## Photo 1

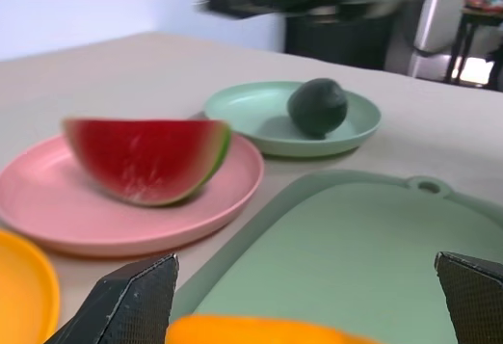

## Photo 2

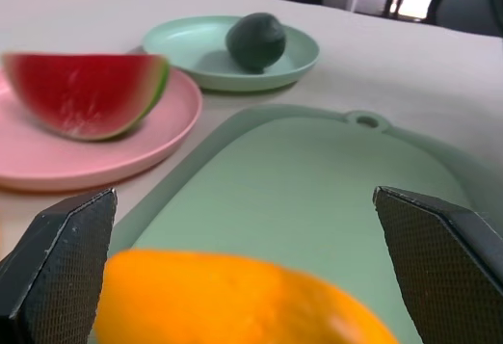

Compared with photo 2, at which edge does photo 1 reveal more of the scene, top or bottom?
top

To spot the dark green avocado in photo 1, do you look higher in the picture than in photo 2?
no

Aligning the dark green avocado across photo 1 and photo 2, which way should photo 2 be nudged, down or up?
down

